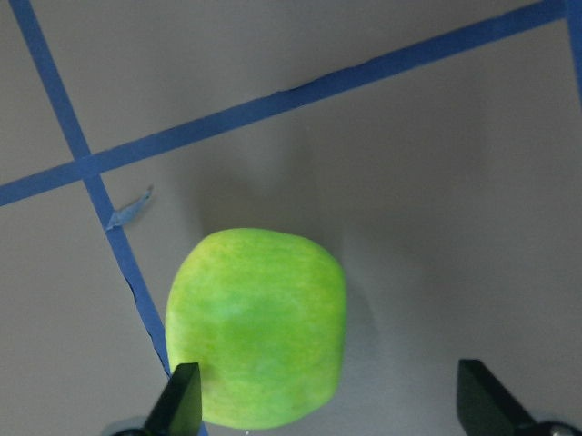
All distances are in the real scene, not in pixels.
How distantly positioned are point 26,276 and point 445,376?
0.229m

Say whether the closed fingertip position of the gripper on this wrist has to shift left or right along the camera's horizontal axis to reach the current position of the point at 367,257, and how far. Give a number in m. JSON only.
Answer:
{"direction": "right", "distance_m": 0.025}

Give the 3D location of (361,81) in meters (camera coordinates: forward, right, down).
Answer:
(0.192, 0.031, -0.063)

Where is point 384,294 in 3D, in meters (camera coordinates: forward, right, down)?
(0.217, 0.047, 0.039)

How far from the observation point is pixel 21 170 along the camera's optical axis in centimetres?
21.1

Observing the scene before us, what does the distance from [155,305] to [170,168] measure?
0.074 metres

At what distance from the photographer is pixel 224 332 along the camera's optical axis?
15.1 centimetres

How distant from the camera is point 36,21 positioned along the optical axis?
194 mm

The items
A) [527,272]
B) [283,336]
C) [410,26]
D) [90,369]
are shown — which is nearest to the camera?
[283,336]

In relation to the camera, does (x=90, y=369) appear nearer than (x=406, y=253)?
No

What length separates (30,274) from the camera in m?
0.224

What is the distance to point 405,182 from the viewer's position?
0.665 feet

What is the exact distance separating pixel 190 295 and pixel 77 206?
9.9 centimetres

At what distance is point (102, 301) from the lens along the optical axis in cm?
22.5

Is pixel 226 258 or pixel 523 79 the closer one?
pixel 226 258

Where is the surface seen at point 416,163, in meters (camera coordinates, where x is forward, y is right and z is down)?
(0.201, 0.058, -0.027)

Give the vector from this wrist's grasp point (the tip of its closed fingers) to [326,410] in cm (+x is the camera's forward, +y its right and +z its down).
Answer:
(7.4, 0.6, 4.9)

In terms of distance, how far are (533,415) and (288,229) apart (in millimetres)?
167

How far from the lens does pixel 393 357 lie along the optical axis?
0.737ft

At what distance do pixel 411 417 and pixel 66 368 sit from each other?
19.4cm

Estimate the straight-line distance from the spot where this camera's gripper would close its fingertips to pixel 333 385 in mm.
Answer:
12

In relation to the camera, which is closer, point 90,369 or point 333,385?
point 333,385

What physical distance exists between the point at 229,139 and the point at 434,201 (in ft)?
0.339

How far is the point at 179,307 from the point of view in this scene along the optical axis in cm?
15.8

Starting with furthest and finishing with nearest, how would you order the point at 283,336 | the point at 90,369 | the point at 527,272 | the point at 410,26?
1. the point at 90,369
2. the point at 527,272
3. the point at 410,26
4. the point at 283,336

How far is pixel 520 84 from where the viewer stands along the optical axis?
0.624 feet

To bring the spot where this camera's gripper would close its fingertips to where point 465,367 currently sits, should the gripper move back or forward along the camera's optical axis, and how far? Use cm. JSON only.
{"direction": "back", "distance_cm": 2.2}
